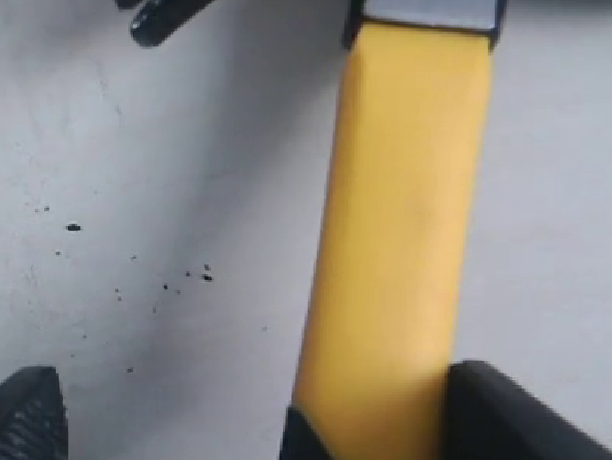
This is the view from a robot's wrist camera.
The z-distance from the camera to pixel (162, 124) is 16.8 cm.
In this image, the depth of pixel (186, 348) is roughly 17.3 cm.
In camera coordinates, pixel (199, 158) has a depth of 16.7 cm.
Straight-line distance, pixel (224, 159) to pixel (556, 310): 7.9 cm.
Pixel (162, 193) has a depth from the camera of 17.0 cm.
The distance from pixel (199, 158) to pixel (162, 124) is 1.2 cm.
